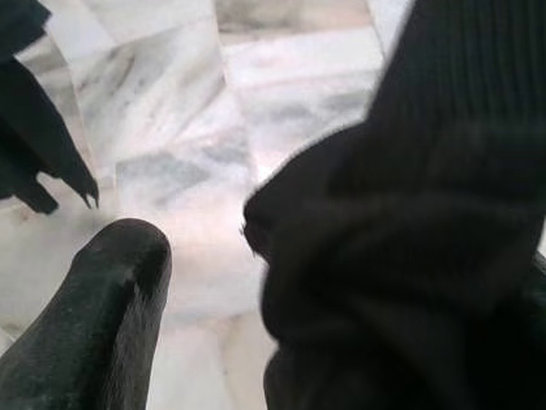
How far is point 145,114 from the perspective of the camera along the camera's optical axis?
1.060m

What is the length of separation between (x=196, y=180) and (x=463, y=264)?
2.976ft

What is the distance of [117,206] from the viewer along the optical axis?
962mm

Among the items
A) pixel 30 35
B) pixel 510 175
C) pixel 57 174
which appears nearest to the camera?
pixel 510 175

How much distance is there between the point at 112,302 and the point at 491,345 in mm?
51

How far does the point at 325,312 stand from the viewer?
0.228 ft

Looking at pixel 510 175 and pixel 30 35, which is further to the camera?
pixel 30 35

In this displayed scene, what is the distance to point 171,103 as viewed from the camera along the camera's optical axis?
3.473 ft

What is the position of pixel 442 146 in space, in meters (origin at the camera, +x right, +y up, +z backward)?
(0.020, 0.007, -0.062)

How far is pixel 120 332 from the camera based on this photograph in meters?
0.067

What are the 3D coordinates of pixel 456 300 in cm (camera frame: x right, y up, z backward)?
(2.3, -1.2, -6.6)

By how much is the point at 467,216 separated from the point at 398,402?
0.025m

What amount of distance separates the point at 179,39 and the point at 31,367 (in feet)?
3.805

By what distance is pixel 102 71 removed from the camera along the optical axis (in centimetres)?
114.6

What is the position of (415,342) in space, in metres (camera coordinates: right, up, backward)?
(0.018, -0.017, -0.064)

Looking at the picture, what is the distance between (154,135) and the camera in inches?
40.52

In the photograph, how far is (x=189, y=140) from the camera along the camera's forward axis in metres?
1.003

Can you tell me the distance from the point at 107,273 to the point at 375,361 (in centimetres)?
3.8

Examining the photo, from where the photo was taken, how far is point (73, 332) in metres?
0.062

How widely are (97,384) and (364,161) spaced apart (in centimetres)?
4.3

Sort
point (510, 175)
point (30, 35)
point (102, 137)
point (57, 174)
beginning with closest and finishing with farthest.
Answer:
point (510, 175) < point (30, 35) < point (57, 174) < point (102, 137)

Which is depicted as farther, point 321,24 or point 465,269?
point 321,24
